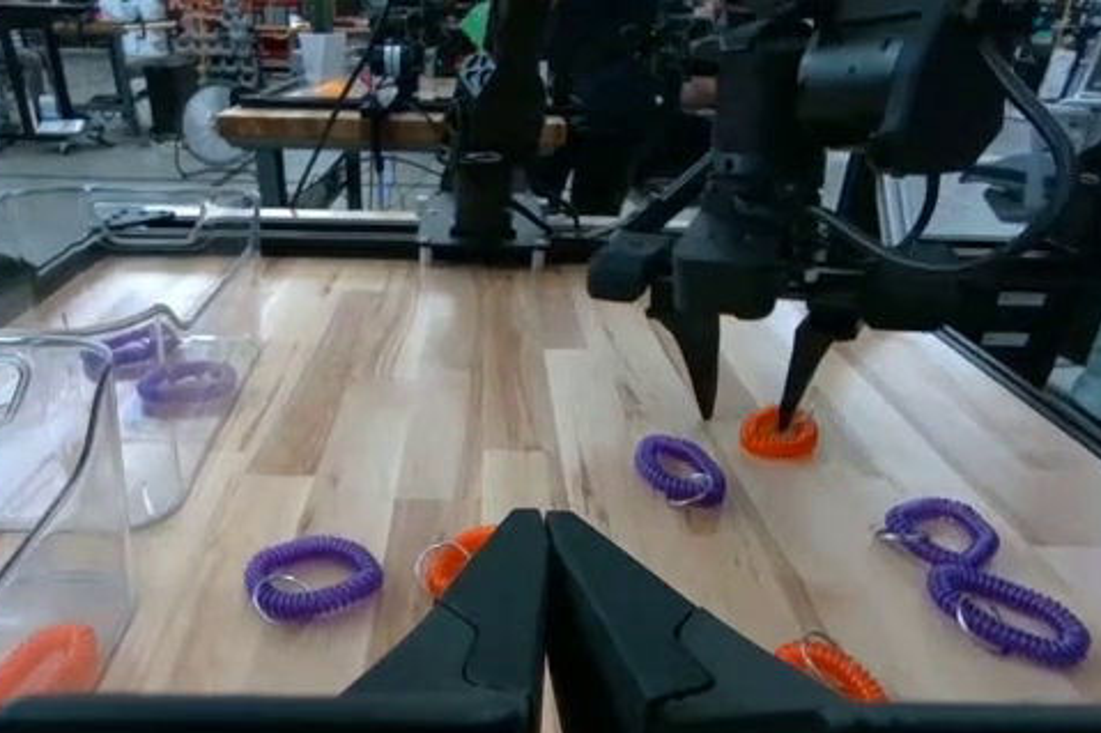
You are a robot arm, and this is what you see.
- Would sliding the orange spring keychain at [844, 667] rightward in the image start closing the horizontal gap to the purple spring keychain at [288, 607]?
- no
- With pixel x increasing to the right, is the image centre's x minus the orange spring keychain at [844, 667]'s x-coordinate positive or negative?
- negative
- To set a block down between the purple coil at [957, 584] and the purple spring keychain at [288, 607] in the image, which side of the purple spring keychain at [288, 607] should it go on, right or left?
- right
